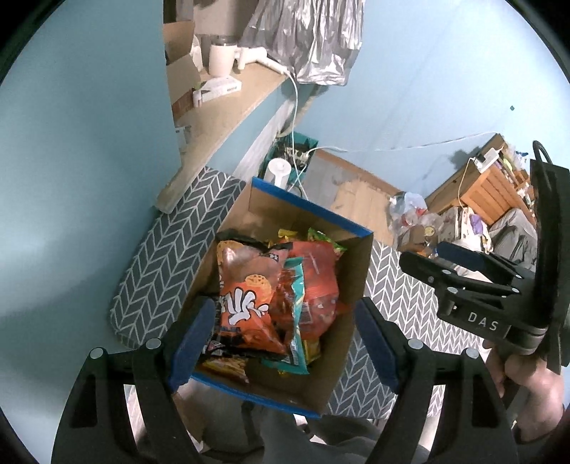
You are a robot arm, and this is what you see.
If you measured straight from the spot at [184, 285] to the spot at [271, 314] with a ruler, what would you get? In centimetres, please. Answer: Approximately 17.8 centimetres.
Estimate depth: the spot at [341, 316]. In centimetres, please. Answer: Roughly 32.1 centimetres from the viewpoint.
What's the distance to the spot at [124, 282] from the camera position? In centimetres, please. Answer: Depth: 32.2 centimetres.
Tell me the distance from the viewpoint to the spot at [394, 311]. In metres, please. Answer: 0.414 metres or so.
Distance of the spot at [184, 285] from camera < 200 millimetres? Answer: Nope
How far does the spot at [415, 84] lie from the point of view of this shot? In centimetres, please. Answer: Around 77.2 centimetres.
